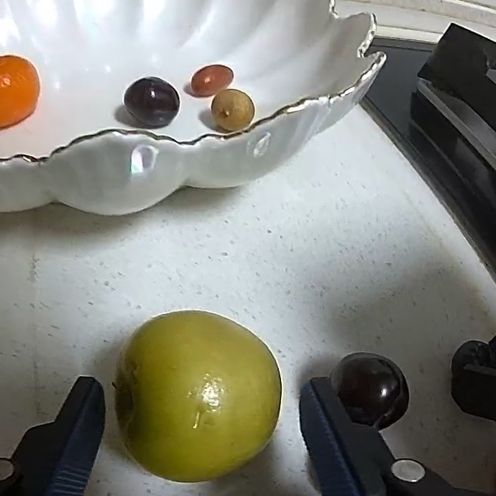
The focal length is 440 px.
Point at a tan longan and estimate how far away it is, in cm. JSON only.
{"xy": [232, 110], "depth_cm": 21.1}
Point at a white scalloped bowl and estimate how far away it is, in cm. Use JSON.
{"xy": [92, 173], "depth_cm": 12.8}
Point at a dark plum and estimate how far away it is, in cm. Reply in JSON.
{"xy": [151, 101], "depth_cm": 21.0}
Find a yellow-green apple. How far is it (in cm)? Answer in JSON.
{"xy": [198, 407], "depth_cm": 10.1}
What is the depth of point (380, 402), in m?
0.123
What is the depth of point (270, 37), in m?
0.270
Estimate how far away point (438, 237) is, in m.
0.197
